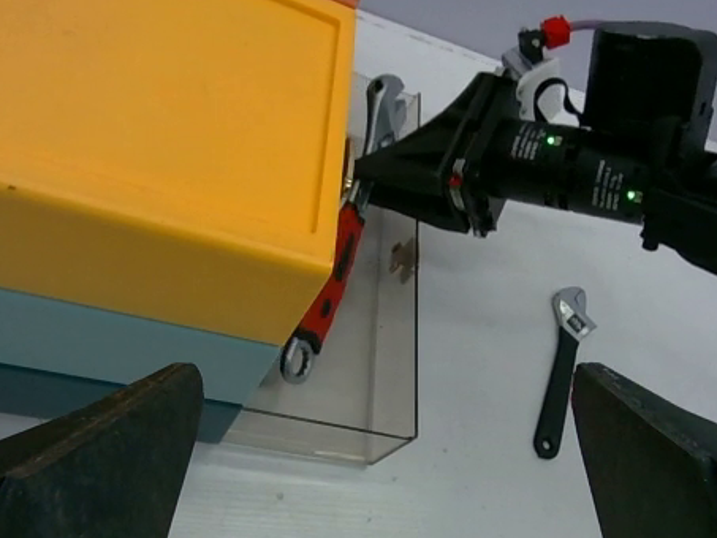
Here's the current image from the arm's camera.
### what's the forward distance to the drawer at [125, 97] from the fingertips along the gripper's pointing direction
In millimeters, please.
121mm

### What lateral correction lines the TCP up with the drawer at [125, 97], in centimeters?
left by 9.9cm

